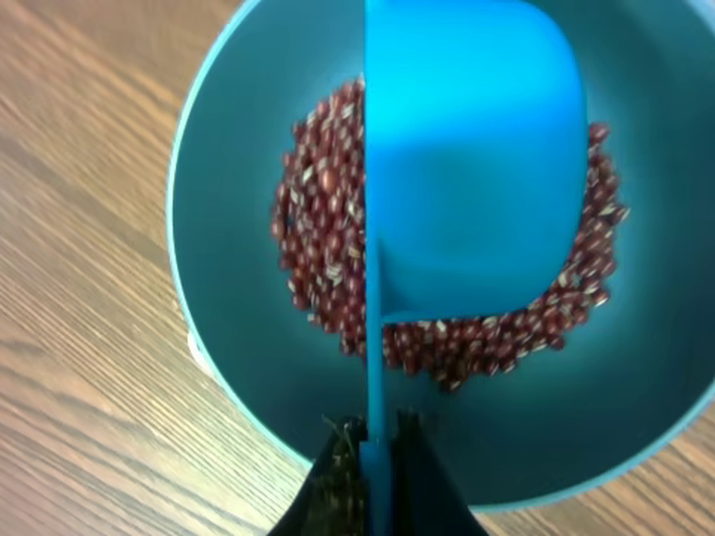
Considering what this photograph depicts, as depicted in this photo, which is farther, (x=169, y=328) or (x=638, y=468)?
(x=169, y=328)

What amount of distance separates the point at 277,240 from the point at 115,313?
140 mm

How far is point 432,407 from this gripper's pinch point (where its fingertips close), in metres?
0.091

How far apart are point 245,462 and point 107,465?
0.278 ft

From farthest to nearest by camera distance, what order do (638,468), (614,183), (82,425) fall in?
(82,425)
(638,468)
(614,183)

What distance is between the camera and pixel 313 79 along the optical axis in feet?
0.582

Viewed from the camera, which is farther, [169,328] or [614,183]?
[169,328]

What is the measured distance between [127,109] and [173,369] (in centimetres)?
14.3

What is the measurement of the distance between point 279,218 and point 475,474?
114 millimetres

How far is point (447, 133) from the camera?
90 mm

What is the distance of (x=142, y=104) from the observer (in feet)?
0.871

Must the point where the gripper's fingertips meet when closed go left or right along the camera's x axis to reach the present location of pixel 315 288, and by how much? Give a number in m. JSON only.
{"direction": "left", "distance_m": 0.023}

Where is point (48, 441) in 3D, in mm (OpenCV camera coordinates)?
(-180, 101, 294)

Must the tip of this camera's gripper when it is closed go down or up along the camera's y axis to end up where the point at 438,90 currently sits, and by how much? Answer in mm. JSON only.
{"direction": "up", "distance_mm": 68}

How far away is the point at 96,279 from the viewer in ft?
0.916

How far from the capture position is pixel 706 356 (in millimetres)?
121

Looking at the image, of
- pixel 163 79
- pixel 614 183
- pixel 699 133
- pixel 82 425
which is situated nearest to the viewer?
pixel 699 133

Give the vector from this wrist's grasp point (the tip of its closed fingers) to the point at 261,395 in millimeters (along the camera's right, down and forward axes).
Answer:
(-37, 6, 61)

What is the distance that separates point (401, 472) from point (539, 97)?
0.237 ft

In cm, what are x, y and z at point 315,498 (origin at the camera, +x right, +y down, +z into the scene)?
(-0.5, 3.0, 6.2)

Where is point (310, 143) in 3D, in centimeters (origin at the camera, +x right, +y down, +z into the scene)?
(-1.7, -4.7, 18.6)

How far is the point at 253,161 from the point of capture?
177mm

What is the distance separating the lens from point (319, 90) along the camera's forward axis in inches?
7.17

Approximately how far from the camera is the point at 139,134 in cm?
26.7

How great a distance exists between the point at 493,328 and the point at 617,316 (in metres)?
0.044

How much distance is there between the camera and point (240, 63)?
0.499 feet

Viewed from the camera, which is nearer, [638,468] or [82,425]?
[638,468]
